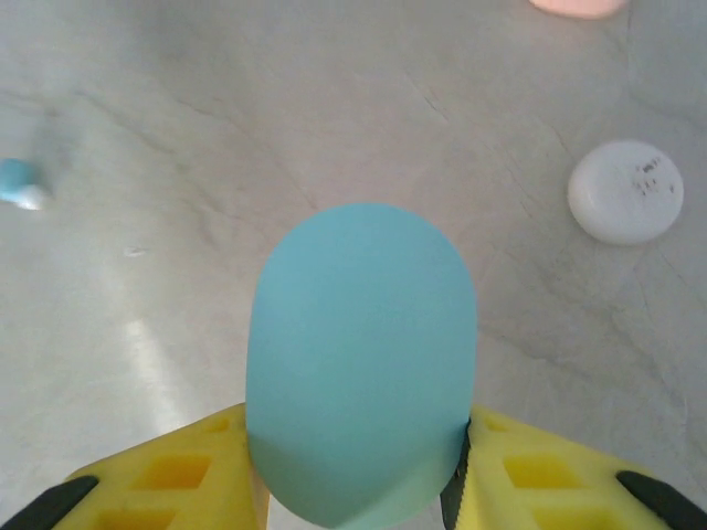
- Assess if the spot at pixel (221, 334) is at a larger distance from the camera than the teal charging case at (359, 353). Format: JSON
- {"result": true}
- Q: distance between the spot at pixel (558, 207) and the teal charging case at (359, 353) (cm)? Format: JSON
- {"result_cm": 18}
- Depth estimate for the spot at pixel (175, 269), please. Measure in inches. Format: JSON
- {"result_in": 8}
